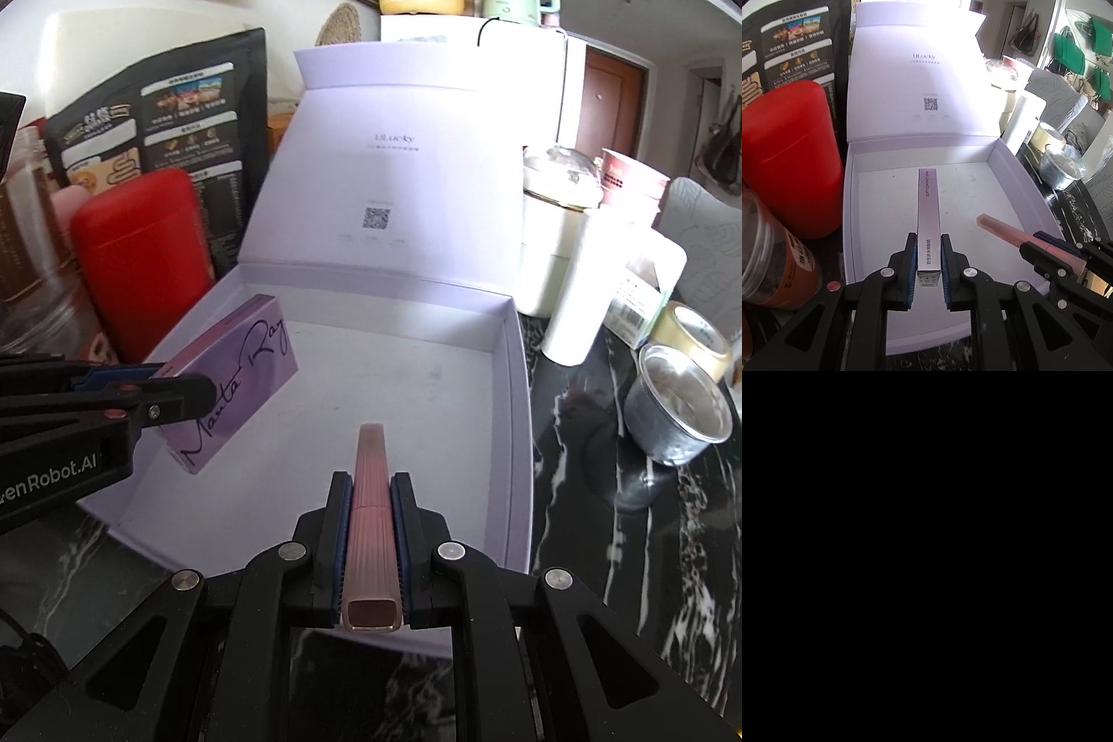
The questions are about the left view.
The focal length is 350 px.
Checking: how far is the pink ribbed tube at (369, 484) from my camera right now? 110 mm
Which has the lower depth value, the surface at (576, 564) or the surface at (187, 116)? the surface at (576, 564)
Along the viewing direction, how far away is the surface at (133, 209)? 166 mm
